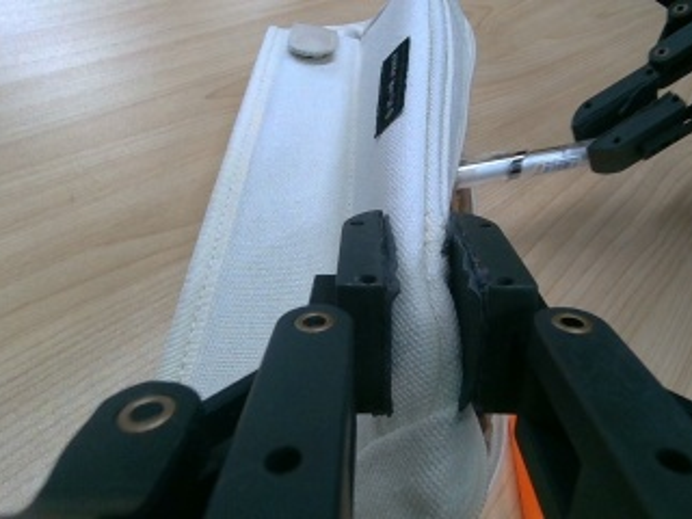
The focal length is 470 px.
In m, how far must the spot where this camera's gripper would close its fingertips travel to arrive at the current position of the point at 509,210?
0.153

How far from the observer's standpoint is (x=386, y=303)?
0.084 metres

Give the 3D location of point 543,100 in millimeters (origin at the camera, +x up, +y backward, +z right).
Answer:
(109, -309, 135)

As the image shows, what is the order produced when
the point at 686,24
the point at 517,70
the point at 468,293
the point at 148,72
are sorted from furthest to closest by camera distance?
the point at 517,70 > the point at 148,72 > the point at 686,24 > the point at 468,293

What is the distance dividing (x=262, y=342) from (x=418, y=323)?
0.090 m

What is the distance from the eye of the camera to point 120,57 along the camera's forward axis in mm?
250

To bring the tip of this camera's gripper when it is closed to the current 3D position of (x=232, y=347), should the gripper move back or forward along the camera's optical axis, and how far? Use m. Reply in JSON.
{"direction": "forward", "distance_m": 0.061}

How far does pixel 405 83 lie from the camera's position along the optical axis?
0.157 meters

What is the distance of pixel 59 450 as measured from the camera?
0.496 ft

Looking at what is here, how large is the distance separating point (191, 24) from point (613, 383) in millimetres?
292

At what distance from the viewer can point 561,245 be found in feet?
0.781

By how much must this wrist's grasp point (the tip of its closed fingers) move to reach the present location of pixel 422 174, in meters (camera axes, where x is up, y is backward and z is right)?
(0.025, -0.016, 0.001)

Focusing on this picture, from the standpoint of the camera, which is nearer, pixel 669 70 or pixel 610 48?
pixel 669 70

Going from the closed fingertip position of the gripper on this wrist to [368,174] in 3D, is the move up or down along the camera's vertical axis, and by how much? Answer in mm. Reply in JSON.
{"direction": "up", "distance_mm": 30}

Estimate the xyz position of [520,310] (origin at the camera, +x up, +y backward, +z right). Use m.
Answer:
(-0.009, -0.081, 0.031)

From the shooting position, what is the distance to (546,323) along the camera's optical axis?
0.074m

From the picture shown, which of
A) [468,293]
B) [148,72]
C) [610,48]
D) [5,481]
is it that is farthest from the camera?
[610,48]

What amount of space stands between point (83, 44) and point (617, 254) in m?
0.300

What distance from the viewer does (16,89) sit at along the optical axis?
225 millimetres

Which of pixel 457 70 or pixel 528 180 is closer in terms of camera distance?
pixel 457 70

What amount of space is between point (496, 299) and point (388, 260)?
2.4 centimetres

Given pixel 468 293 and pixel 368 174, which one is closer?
pixel 468 293

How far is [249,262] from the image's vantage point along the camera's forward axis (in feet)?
0.617

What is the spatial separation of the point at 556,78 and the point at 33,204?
1.063ft

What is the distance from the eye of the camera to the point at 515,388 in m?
0.085

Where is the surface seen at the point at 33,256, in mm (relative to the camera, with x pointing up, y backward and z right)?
(1, -184, -115)

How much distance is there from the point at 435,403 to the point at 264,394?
0.043 m
